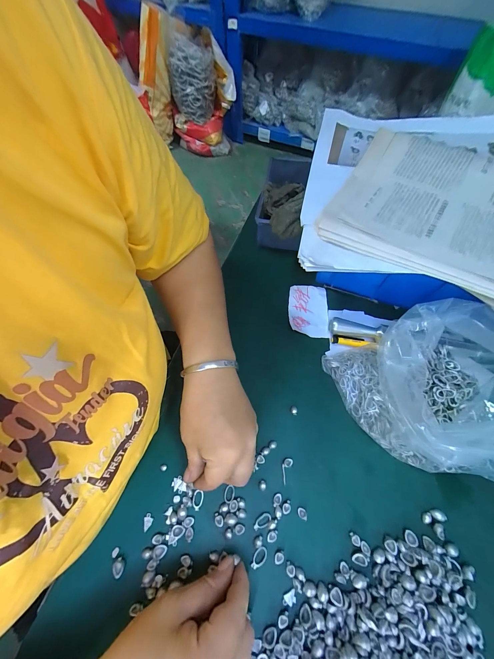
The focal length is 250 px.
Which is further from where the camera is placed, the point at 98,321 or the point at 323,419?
the point at 323,419

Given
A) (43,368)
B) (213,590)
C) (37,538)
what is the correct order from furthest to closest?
1. (213,590)
2. (37,538)
3. (43,368)

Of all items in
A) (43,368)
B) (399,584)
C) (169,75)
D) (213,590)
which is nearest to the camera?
(43,368)

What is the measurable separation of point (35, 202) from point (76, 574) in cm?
30.4

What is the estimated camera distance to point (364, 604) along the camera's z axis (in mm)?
214

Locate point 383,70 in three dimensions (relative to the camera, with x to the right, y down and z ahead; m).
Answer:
(0.692, -1.312, 1.276)

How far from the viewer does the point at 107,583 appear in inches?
8.77

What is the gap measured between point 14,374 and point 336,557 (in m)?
0.294

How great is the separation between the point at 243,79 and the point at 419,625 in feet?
9.032

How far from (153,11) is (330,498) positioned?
2.980 meters

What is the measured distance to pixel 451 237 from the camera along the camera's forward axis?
0.824 feet

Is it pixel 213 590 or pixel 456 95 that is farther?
pixel 456 95

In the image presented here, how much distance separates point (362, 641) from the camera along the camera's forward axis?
199 millimetres

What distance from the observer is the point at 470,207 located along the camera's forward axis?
27.0 centimetres

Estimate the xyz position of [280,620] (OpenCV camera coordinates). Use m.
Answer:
(0.029, 0.246, 0.213)

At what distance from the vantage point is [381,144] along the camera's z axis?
0.315 metres

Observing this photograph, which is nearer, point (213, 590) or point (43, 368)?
point (43, 368)

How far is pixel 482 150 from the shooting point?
300 mm

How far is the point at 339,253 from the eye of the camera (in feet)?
0.863

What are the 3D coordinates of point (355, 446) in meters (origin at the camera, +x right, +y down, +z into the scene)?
(0.117, 0.126, 0.272)

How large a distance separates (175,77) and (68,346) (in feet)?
8.000

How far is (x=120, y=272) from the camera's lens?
0.555ft

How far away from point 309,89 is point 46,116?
188.6 cm
